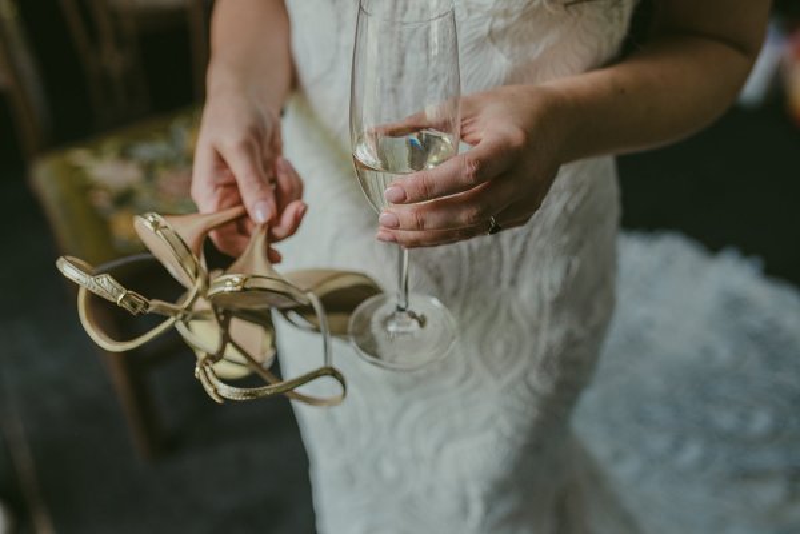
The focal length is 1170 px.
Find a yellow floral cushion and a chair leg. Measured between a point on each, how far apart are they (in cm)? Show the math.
Yellow floral cushion: at (116, 184), depth ≈ 150.3 cm
Chair leg: at (135, 403), depth ≈ 152.2 cm
Offset in the image plane ≈ 28.4 cm
Depth offset = 152.2 - 150.3 = 1.9 cm
Total distance = sqrt(offset in the image plane^2 + depth offset^2) = sqrt(28.4^2 + 1.9^2) = 28.5 cm
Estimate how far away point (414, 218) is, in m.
0.751
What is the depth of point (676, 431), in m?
1.607
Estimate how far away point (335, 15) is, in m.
0.921
